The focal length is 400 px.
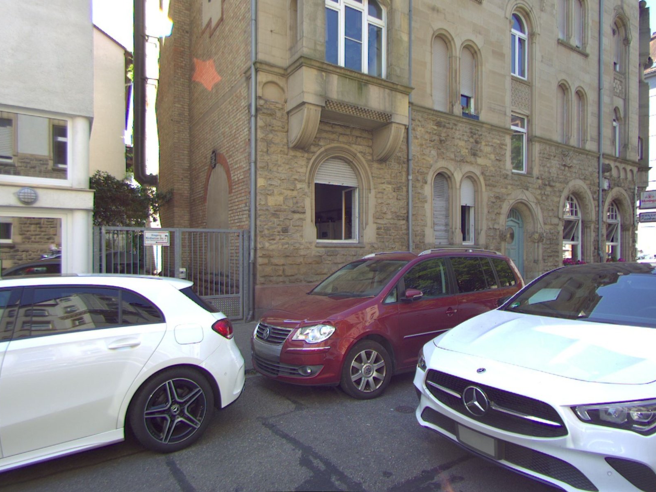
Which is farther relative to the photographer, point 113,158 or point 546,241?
point 113,158

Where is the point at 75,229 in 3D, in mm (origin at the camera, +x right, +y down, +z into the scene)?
(-4335, -277, 6786)

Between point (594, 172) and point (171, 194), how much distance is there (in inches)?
656

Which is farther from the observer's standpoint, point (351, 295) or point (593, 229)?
point (593, 229)

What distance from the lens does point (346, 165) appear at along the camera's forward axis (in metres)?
10.2

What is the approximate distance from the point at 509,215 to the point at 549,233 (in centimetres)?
199

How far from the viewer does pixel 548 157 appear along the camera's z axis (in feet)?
49.7

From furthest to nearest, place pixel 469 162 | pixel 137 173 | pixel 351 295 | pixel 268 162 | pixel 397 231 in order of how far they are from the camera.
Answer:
pixel 137 173 → pixel 469 162 → pixel 397 231 → pixel 268 162 → pixel 351 295

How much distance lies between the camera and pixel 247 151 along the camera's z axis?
28.9ft

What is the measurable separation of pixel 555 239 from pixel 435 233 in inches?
248

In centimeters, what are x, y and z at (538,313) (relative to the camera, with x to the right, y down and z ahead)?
(172, 53, 336)

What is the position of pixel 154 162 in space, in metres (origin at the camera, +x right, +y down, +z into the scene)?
(-6.57, -3.05, 15.12)

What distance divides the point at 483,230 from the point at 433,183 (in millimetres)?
2443

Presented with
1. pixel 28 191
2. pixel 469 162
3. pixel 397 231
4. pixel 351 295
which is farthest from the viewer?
pixel 469 162

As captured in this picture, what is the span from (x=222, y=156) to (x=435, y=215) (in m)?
6.31

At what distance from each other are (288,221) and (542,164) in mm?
10599

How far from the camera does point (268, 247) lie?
8.80 metres

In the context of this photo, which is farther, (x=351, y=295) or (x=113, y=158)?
(x=113, y=158)

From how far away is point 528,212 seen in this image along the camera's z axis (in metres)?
14.6

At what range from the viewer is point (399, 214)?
11.0 meters

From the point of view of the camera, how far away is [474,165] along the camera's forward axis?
12.8 meters

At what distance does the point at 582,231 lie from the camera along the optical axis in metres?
16.7

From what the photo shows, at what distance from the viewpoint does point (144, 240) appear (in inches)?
301
